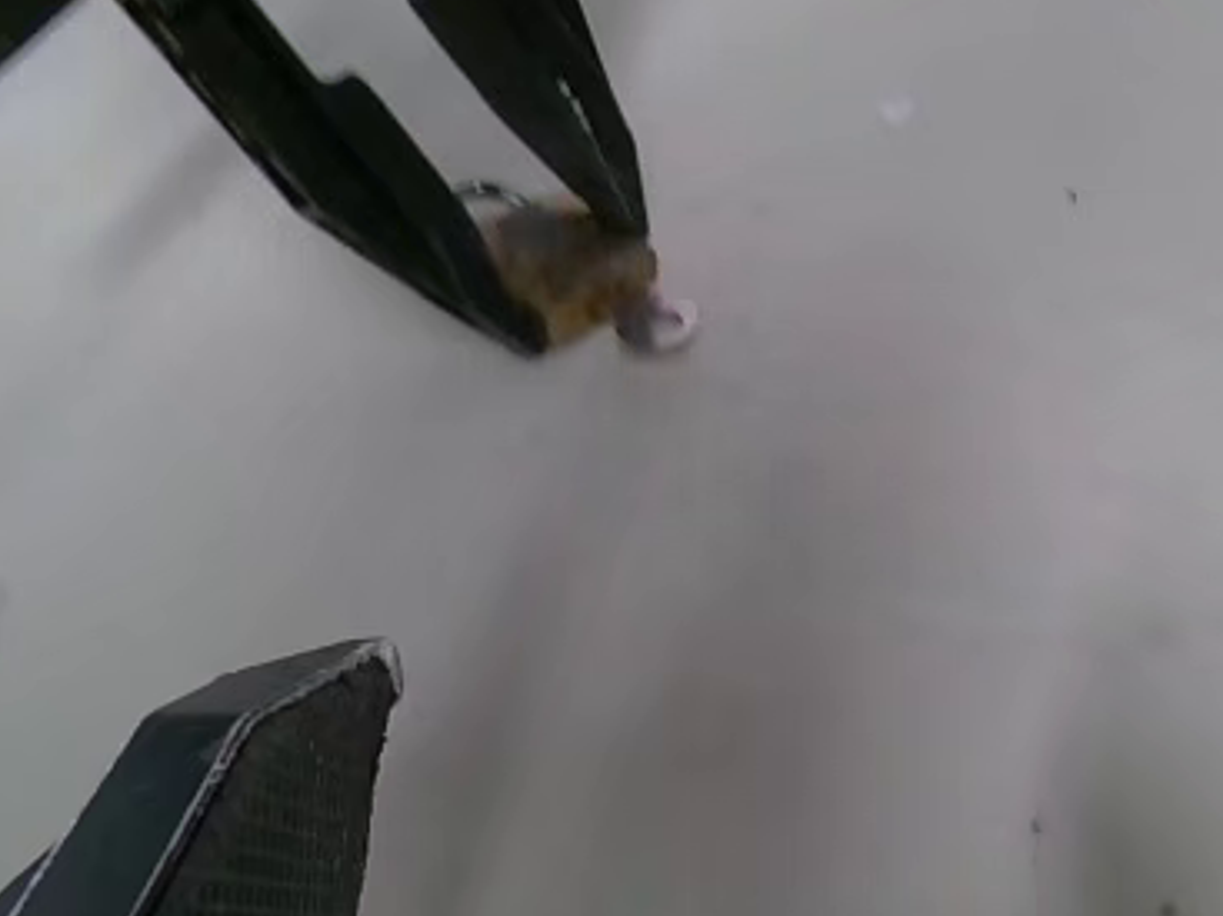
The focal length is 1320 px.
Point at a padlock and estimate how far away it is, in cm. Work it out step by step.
Location: (564, 268)
Edges: (522, 301), (615, 237)
Size in pixels = √((615 − 522)² + (301 − 237)²) = 113 px
Physical size ≈ 1.7 cm
Distance from the camera = focal length × physical size ÷ size in pixels = 1320 × 1.7 ÷ 113 = 19.9 cm
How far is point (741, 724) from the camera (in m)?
0.152
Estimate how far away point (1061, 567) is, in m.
0.155
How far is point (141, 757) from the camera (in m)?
0.075
